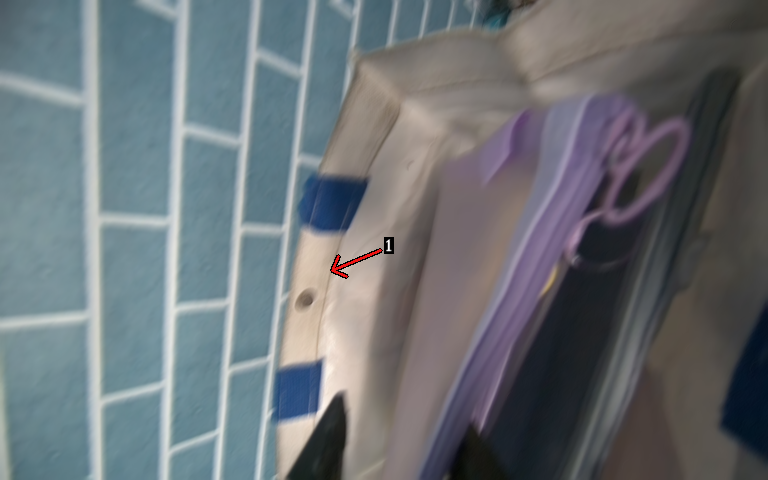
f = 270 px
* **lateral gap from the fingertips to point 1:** Left 1.7 inches.
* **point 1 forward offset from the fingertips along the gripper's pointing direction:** 4.3 inches.
